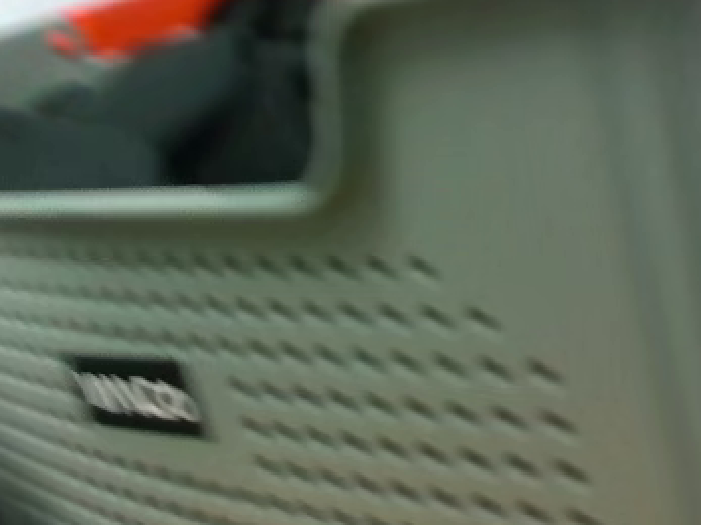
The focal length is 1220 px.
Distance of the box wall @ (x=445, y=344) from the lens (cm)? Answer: About 23.8 centimeters from the camera.
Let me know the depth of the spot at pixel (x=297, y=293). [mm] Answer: Close to 256 millimeters.
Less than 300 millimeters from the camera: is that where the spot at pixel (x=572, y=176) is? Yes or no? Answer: yes
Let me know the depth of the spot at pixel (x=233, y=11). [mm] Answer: About 522 millimeters.
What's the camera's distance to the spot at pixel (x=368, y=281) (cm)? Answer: Its depth is about 24.2 centimeters.
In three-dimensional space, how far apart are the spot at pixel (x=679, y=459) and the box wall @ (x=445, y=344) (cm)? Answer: About 4.6 centimeters, straight-line.
